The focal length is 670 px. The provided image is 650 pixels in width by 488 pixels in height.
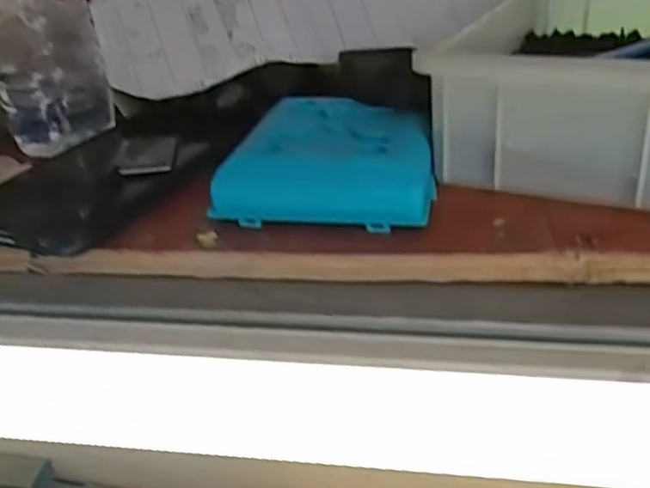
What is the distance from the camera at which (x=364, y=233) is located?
0.907 feet

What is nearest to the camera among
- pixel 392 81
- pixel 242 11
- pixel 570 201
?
pixel 570 201

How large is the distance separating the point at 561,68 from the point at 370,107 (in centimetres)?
10.6

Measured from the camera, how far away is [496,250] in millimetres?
257

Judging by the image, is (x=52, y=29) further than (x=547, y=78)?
Yes

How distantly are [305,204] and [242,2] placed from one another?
7.12 inches

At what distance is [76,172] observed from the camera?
1.252ft

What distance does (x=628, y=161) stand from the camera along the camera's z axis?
0.854 feet

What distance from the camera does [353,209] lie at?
27.8cm

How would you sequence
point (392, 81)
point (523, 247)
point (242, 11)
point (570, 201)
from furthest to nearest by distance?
point (242, 11)
point (392, 81)
point (570, 201)
point (523, 247)

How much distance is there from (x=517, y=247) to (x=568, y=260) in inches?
0.76

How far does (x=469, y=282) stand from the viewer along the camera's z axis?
0.26 meters

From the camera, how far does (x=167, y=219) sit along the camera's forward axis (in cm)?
29.5

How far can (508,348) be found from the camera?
9.56 inches

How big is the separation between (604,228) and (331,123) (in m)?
0.13

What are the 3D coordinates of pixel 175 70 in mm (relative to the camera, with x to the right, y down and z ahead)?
(-87, -102, 389)

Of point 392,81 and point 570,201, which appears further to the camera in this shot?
point 392,81

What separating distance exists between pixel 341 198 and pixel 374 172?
17 mm

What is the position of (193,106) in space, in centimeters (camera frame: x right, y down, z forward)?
(-8.4, -8.8, 42.5)

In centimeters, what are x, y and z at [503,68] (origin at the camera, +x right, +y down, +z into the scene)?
(7.2, -7.1, 26.9)

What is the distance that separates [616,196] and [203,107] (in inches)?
10.25

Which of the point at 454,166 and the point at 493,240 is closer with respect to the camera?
the point at 493,240

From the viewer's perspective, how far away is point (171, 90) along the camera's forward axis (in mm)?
383
